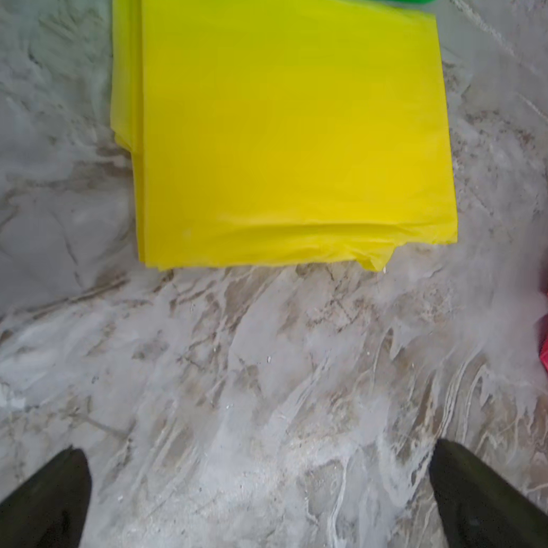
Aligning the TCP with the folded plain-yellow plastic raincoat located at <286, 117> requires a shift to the right.
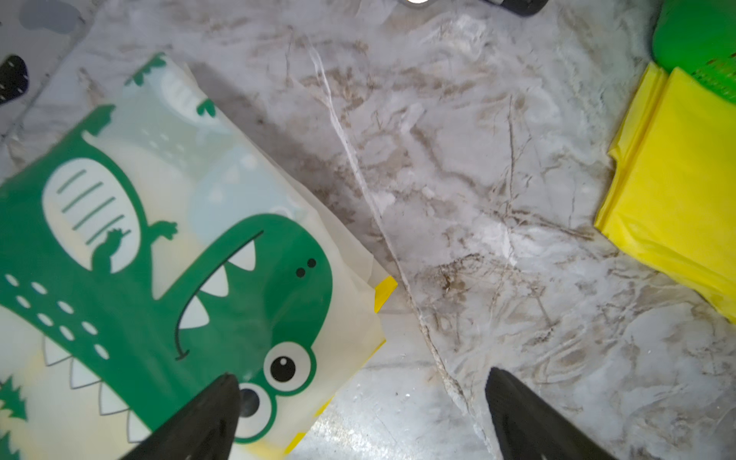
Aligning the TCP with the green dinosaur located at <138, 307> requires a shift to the left.
